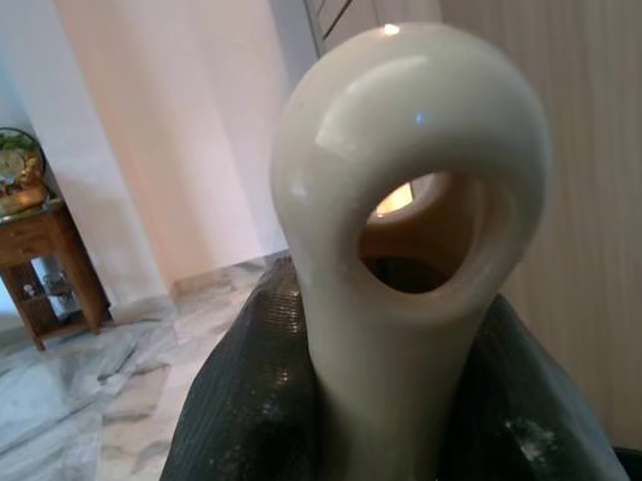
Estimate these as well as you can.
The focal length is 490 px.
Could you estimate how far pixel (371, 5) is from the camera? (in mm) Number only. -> 999
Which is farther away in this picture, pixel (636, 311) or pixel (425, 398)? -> pixel (636, 311)
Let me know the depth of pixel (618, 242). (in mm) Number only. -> 770
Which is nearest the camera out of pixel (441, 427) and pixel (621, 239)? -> pixel (441, 427)
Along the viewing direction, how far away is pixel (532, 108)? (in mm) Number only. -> 60
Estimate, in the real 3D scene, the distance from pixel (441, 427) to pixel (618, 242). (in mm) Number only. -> 841
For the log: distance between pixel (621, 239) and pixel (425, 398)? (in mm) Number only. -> 849
